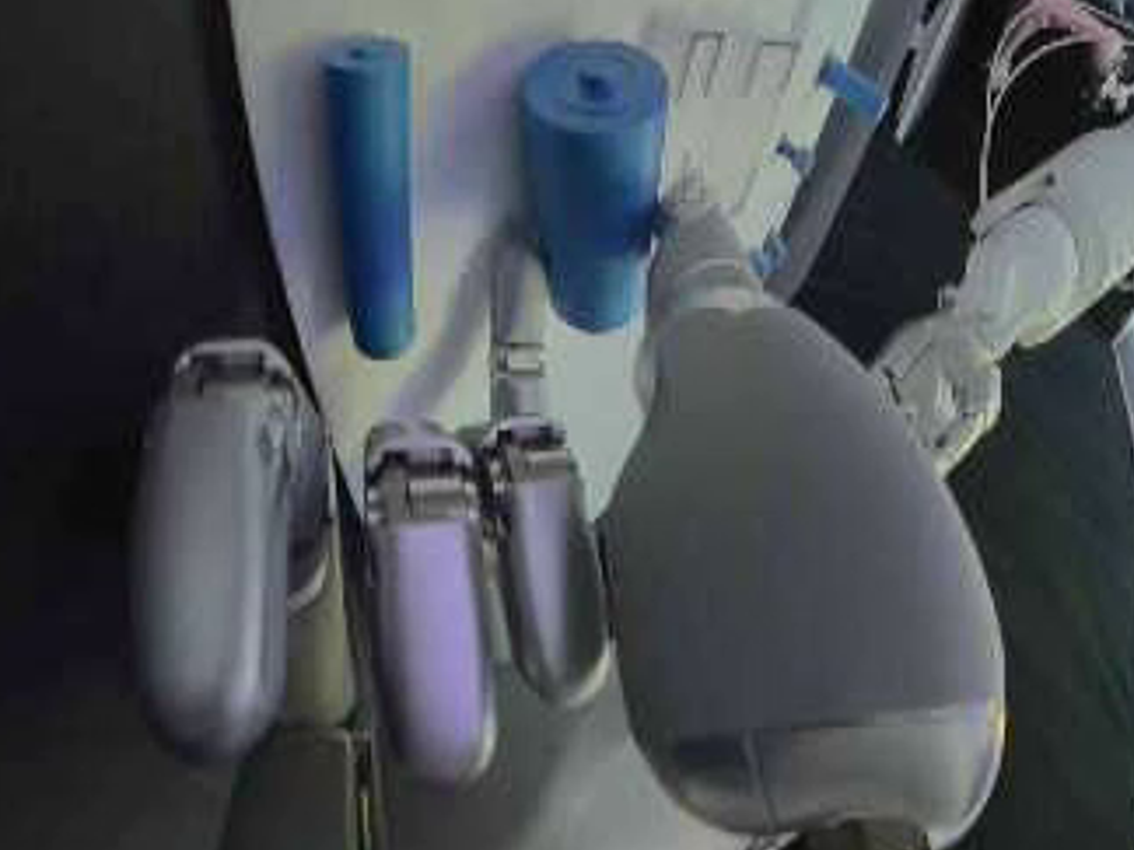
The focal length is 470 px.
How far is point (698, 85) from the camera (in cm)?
14.0
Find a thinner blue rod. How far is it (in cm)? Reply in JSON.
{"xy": [369, 187], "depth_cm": 7.3}
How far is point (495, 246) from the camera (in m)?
0.125
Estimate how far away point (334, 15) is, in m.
0.062
